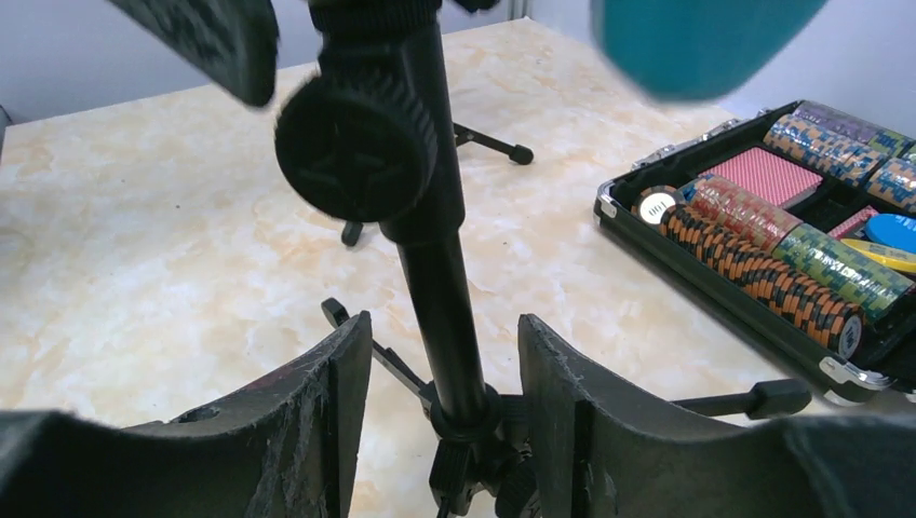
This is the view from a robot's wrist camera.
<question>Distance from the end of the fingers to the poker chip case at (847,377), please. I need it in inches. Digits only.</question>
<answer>9.3</answer>
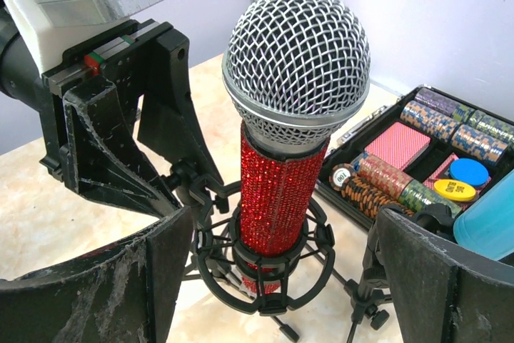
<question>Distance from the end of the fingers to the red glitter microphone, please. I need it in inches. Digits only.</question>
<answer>2.9</answer>
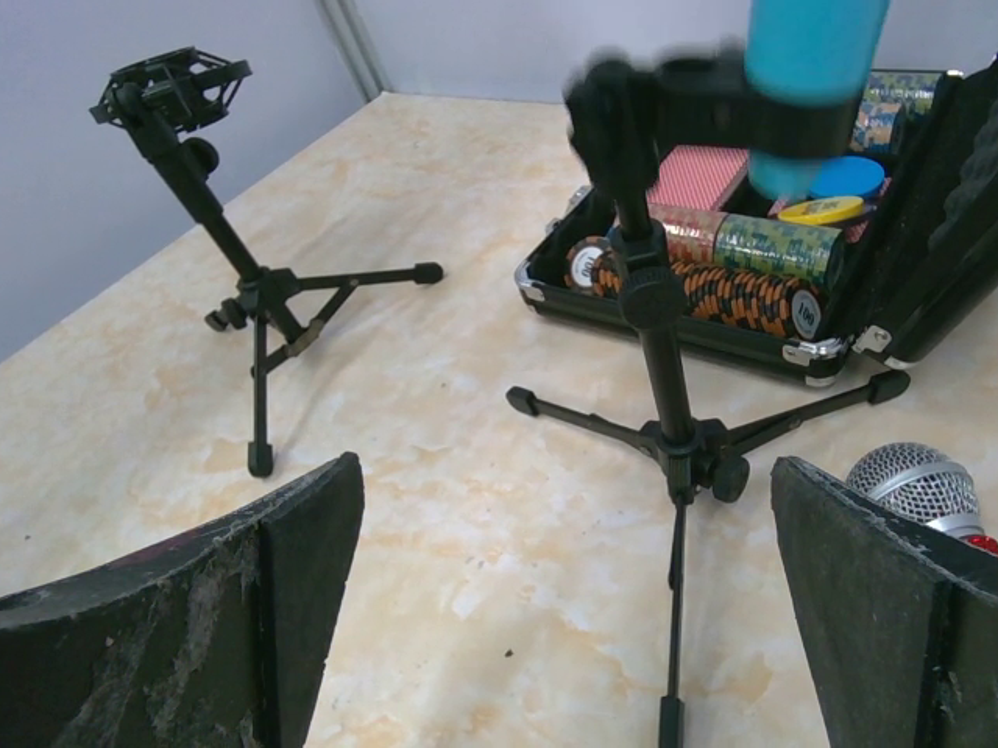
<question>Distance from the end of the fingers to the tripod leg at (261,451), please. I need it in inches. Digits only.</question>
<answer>12.8</answer>
